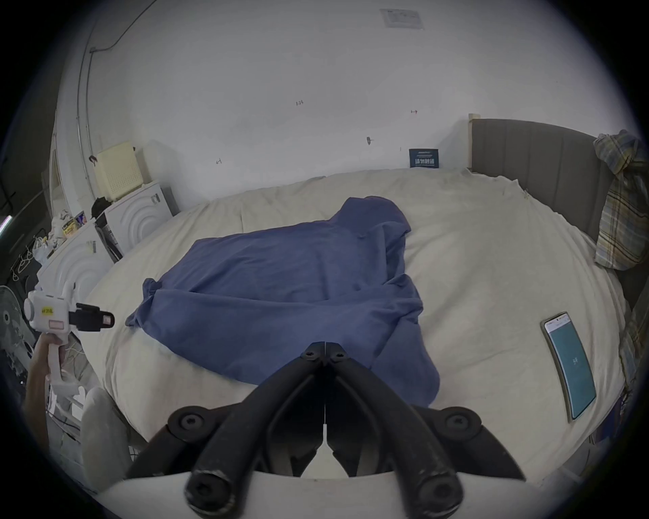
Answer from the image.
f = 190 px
The point at 241,181 sits 1149 millimetres from the camera.
When the point at 191,232 and the point at 355,366 are compared by distance to the camera, the closer is the point at 355,366.
In camera coordinates, the point at 368,205 has a depth of 412 millimetres.
Of the point at 346,110 and the point at 462,366, the more distant from the viewpoint is the point at 346,110.
From the point at 462,366 to the point at 355,366 it is 173 millimetres.
From the viewpoint of this photo, the point at 395,97 is 727 millimetres away.
